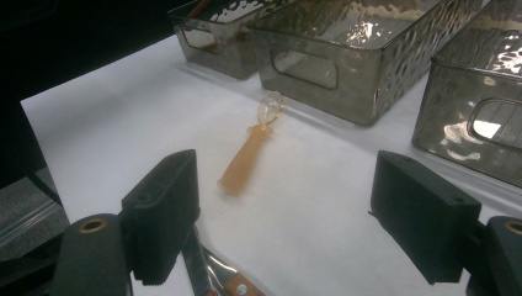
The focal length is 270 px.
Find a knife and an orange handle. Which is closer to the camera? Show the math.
Knife: pixel (206, 284), depth ≈ 16.3 cm
Orange handle: pixel (236, 175), depth ≈ 22.3 cm
Depths: 16.3 < 22.3
Answer: knife
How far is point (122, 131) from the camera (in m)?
0.323
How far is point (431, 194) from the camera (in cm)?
7.1
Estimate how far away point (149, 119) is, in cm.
33.2
